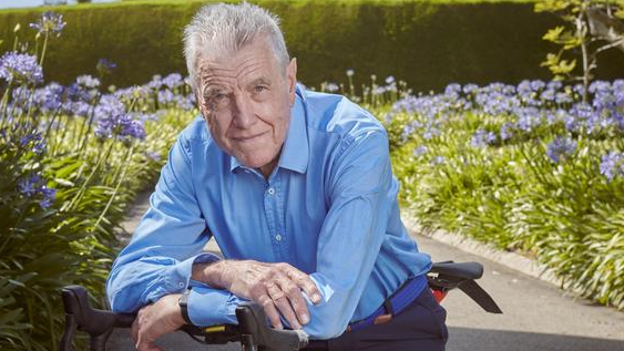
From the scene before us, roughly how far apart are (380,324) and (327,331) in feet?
1.22

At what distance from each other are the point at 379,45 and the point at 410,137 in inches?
299

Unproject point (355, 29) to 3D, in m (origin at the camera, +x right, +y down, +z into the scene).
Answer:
(0.87, -2.93, 22.25)

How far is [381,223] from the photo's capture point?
94.1 inches

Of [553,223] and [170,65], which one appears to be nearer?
[553,223]

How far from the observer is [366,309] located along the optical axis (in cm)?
254

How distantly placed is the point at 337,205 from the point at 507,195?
753 centimetres

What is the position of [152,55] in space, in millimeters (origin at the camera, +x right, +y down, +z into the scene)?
(-3382, -2536, 23516)

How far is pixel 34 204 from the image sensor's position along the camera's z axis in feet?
18.9

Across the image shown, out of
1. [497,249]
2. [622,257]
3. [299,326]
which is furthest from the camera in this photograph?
[497,249]

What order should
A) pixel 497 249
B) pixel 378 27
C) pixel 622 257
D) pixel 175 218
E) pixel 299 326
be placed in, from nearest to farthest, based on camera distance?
1. pixel 299 326
2. pixel 175 218
3. pixel 622 257
4. pixel 497 249
5. pixel 378 27

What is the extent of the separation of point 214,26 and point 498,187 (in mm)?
8153

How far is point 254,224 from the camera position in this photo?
8.25ft

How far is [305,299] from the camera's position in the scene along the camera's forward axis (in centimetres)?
213

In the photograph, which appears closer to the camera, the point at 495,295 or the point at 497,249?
the point at 495,295

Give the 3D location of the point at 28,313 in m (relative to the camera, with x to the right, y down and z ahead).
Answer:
(-1.26, 0.62, 4.93)

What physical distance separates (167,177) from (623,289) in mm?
5189

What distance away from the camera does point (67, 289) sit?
206cm

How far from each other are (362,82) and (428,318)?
1981cm

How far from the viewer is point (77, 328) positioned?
2.11 meters

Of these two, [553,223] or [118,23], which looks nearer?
[553,223]

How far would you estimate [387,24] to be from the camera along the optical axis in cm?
2222

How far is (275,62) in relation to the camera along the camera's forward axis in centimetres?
226
